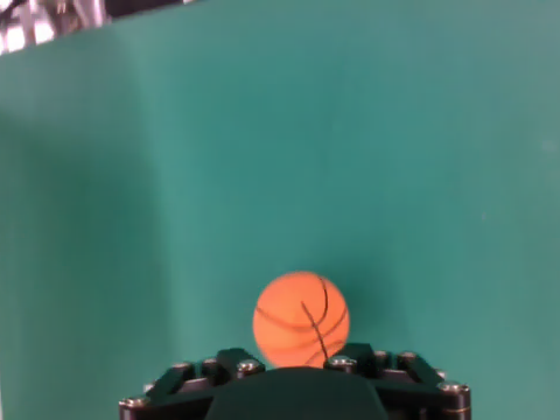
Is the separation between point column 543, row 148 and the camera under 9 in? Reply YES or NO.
NO
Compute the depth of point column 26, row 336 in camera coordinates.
14.5 in
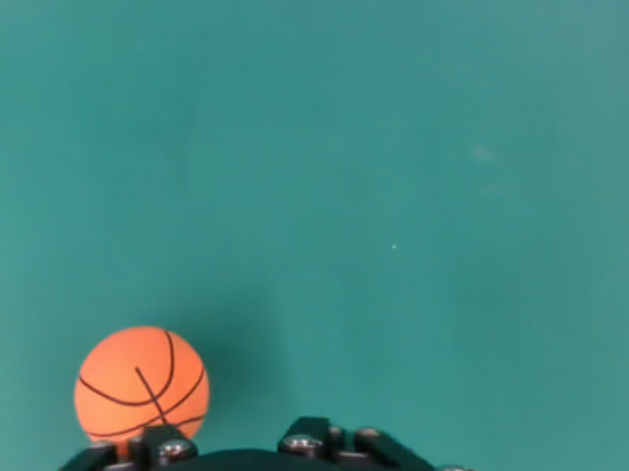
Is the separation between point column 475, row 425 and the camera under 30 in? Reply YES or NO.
YES
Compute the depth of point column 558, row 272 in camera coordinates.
14.5 in
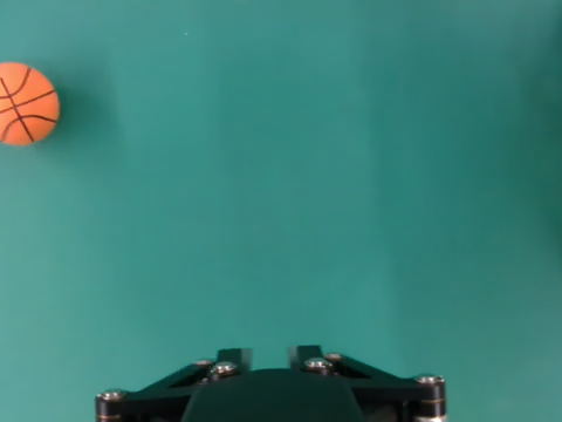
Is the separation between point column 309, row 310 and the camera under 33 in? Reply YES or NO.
YES
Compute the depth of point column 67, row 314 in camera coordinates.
17.4 in
